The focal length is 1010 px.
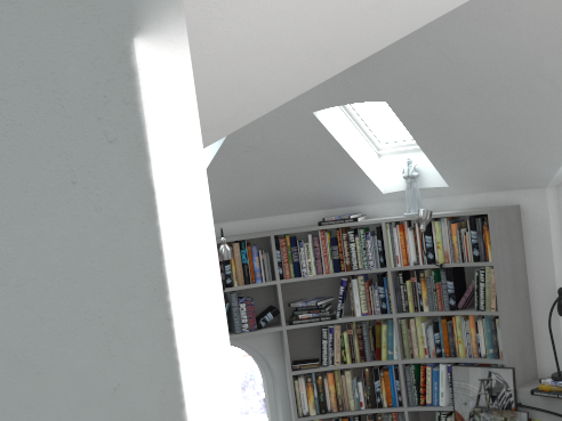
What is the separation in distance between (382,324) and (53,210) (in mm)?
5928

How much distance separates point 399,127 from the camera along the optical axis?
21.8 metres

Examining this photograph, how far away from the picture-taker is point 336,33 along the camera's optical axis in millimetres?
3849

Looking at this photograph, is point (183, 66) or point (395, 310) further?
point (395, 310)

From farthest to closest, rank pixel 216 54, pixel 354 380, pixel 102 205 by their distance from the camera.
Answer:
pixel 354 380, pixel 216 54, pixel 102 205

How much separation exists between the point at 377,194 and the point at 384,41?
4245 millimetres

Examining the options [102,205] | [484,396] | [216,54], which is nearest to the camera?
[102,205]

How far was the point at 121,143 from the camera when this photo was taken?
2.57 metres

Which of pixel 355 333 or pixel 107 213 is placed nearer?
pixel 107 213

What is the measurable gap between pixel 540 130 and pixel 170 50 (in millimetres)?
4400

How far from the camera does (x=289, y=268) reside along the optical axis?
326 inches

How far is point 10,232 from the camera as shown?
2400 mm

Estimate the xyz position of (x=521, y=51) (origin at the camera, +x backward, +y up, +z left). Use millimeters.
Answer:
(-5753, 907, -1375)

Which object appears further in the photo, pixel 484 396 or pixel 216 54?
pixel 484 396

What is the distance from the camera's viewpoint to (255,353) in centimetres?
863

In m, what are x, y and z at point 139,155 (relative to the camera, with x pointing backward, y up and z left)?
(-2.60, 0.14, 0.35)

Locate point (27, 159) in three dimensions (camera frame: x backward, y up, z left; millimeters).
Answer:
(-2433, 118, 589)

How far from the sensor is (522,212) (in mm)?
7639

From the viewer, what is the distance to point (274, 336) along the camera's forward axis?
336 inches

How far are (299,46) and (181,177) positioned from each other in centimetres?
133

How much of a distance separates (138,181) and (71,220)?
21cm

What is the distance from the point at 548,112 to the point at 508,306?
181 cm

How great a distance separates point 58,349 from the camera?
8.04 ft
